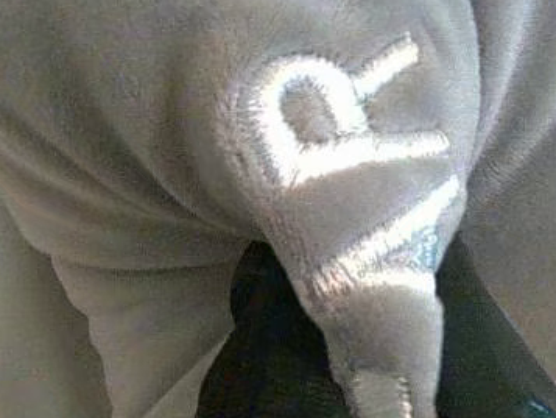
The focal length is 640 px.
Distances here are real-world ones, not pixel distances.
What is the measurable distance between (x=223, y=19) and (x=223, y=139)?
0.012 meters

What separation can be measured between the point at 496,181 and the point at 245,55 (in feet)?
0.151

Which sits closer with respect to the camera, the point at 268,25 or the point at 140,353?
the point at 268,25

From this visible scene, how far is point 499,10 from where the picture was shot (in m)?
0.083

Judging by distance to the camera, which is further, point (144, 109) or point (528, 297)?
point (528, 297)

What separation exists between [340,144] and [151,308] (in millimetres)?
67

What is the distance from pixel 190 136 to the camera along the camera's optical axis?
2.61 inches

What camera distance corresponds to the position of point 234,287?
0.223 feet

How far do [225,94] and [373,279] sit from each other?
0.022m

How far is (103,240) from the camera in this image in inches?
4.35

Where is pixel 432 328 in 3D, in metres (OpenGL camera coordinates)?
(0.014, -0.011, -0.058)

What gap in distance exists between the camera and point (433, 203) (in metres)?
0.063

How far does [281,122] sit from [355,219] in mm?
12

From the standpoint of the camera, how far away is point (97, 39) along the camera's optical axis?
0.070 metres

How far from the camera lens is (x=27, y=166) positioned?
9.4cm

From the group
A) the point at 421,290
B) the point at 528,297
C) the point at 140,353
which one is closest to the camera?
the point at 421,290

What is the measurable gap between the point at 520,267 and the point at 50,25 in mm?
71

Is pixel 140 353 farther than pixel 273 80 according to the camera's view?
Yes

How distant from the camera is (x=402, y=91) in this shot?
66 mm

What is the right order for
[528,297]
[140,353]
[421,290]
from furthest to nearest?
[140,353], [528,297], [421,290]

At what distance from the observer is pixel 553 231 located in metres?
0.092

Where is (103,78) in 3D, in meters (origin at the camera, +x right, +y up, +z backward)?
(-0.019, 0.014, -0.071)

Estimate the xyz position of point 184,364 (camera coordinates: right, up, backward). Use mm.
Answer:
(-17, -28, -115)
